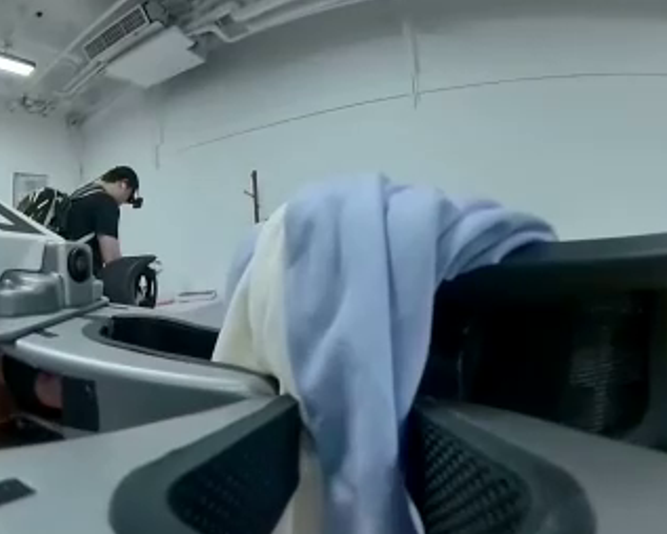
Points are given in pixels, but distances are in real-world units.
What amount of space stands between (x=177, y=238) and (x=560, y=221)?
3.087m

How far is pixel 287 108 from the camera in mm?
2297

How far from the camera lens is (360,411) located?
9.8 cm

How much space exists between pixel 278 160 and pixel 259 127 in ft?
1.176

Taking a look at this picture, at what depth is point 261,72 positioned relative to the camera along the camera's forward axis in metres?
2.358

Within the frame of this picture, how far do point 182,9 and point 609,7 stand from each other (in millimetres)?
3199

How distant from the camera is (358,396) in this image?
9.9 centimetres

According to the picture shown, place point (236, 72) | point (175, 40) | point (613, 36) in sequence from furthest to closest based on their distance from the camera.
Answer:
1. point (236, 72)
2. point (175, 40)
3. point (613, 36)

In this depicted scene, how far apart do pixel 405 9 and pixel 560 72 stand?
1.197 meters

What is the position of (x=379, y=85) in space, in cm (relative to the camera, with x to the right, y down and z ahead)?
(31.4, -127.7, 200.3)

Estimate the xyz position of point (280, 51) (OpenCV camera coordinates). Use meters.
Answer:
(-0.461, -1.762, 2.269)

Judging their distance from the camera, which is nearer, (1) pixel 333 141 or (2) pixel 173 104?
(1) pixel 333 141

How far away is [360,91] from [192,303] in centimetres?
202.9

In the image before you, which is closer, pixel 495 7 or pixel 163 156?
pixel 495 7

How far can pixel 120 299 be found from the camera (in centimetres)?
71.8

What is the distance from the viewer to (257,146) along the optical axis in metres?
2.431

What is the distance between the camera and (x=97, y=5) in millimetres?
1952

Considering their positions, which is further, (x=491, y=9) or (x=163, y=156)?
(x=163, y=156)

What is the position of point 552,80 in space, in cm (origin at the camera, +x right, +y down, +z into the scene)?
(139.0, -117.0, 155.3)

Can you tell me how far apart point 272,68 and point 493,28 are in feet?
5.679

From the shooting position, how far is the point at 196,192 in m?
2.716

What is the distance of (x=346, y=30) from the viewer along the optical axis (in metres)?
2.042

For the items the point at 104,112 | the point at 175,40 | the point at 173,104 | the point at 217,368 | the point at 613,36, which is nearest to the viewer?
the point at 217,368
